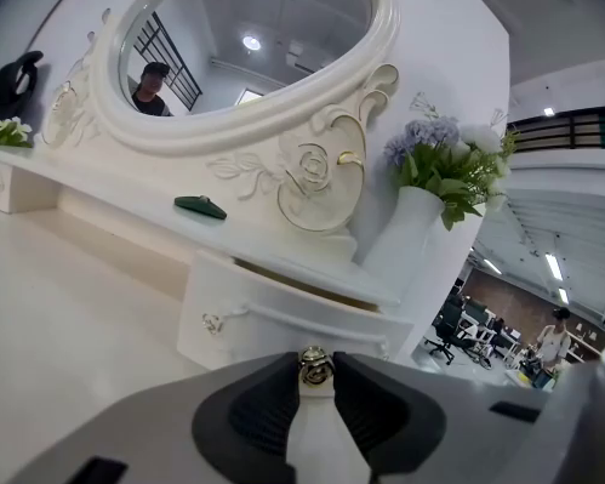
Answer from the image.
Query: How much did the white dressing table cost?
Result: Can't tell from the photo
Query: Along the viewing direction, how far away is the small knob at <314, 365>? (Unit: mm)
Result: 93 millimetres
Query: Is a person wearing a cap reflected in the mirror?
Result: Yes, there is
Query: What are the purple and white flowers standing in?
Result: A white vase
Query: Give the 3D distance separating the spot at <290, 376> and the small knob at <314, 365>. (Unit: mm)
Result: 18 millimetres
